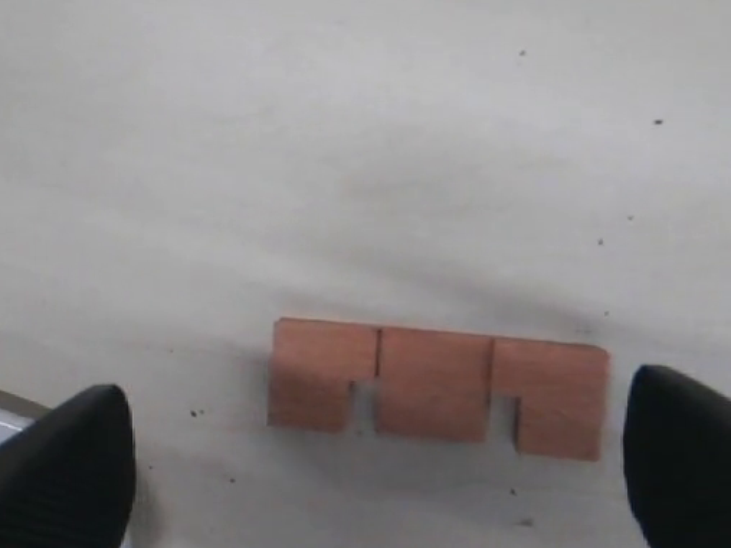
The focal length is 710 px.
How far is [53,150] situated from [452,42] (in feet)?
0.320

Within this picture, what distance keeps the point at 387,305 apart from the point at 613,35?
78 millimetres

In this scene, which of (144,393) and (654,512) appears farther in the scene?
(144,393)

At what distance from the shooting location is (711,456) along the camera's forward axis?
0.096 meters

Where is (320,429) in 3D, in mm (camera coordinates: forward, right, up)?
(165, -11, -36)

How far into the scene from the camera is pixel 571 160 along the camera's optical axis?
0.524 ft

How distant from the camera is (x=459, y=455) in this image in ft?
0.551

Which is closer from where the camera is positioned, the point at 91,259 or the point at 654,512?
the point at 654,512

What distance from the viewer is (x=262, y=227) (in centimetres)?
16.7

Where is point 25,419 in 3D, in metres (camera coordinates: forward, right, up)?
(0.168, -0.081, -0.034)

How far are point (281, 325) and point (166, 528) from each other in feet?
0.195

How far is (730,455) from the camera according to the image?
9.2 cm

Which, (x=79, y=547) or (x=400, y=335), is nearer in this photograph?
(x=79, y=547)

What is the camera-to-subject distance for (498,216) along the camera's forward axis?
0.532 feet

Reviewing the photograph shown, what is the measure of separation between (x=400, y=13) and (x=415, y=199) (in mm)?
42

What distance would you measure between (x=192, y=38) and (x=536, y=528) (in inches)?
5.49

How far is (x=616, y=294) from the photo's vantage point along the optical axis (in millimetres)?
161

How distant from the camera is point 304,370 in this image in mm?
166

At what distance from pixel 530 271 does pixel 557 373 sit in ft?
0.077

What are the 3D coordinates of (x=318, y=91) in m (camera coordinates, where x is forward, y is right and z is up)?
(0.163, -0.011, 0.042)

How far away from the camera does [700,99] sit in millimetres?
157
